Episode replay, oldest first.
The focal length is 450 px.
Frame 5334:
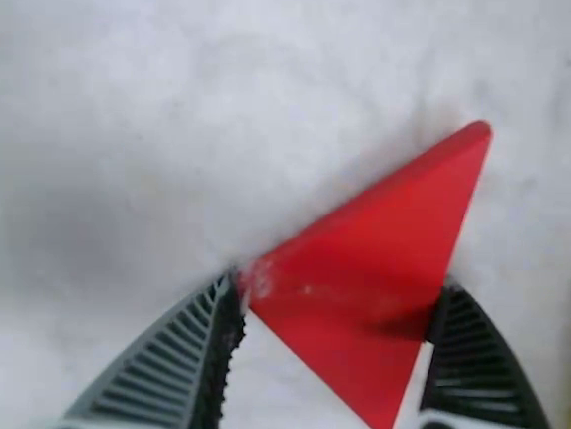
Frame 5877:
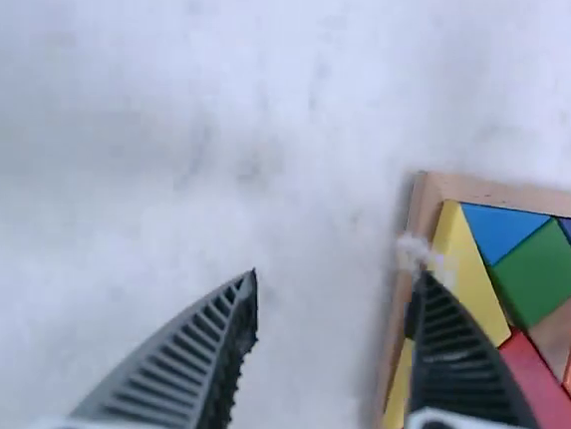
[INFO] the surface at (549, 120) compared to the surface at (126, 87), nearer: the surface at (126, 87)
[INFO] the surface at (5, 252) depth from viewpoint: 6.4 inches
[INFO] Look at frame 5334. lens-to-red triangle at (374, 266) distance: 4.2 inches
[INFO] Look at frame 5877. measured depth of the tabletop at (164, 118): 6.5 inches
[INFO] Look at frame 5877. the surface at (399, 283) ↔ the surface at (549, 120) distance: 3.7 inches
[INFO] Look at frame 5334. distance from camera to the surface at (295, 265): 4.3 inches
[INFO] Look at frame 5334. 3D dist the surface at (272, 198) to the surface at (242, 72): 1.2 inches
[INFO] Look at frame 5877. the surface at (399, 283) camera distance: 7.5 inches
